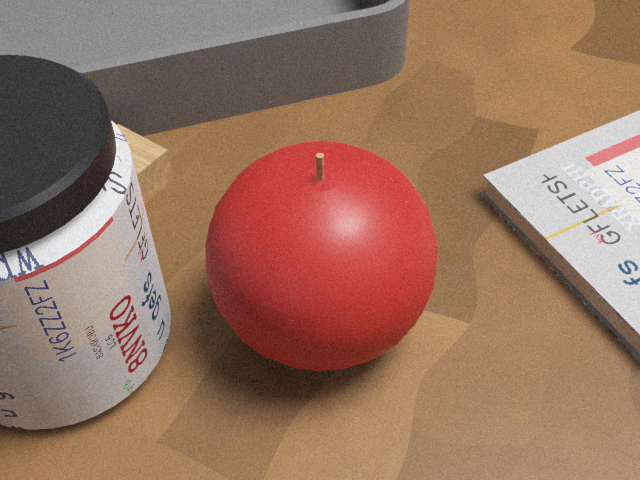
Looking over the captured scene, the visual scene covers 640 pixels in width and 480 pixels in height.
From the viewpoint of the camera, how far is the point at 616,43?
432mm

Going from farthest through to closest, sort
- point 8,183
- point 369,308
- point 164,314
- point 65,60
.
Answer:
point 65,60 → point 164,314 → point 369,308 → point 8,183

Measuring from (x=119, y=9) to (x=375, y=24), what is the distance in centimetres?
16.1

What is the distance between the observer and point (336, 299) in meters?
0.247

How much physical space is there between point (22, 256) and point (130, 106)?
0.548 ft

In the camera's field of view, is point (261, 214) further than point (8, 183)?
Yes

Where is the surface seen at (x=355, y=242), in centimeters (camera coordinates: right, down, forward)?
(1.1, 0.1, 24.6)

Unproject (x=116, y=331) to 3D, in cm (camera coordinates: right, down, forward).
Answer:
(-6.6, 3.0, 25.9)

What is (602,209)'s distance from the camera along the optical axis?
33.4 cm

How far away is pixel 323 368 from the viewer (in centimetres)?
27.0

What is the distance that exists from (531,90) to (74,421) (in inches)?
10.67

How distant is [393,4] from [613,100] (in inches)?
4.77

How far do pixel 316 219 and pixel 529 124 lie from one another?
0.182 metres

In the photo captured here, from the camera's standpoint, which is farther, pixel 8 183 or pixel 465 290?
pixel 465 290

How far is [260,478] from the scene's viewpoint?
0.269 metres

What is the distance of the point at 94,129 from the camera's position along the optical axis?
0.228 meters

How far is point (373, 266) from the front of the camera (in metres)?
0.248

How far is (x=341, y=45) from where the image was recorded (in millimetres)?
385

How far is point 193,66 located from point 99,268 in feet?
0.514

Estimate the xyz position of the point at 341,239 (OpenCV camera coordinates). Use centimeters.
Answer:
(0.7, 0.0, 24.6)

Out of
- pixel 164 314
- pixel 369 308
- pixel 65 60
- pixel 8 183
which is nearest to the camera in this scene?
pixel 8 183

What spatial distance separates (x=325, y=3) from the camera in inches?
17.94

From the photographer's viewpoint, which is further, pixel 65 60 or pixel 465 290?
pixel 65 60
